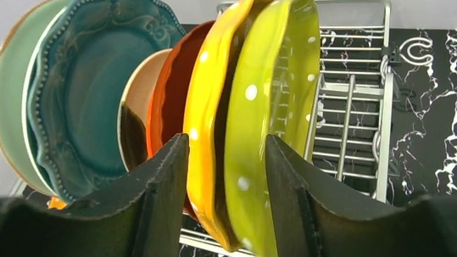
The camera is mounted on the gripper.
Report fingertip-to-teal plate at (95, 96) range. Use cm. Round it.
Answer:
About 17cm
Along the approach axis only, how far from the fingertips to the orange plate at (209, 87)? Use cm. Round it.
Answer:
About 4cm
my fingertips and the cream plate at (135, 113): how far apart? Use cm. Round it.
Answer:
About 16cm
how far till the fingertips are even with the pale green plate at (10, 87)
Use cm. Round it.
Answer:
About 8cm
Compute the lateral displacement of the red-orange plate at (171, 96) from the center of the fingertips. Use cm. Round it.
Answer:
Left 4cm
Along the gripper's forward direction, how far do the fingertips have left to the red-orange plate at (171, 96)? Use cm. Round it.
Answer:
About 6cm
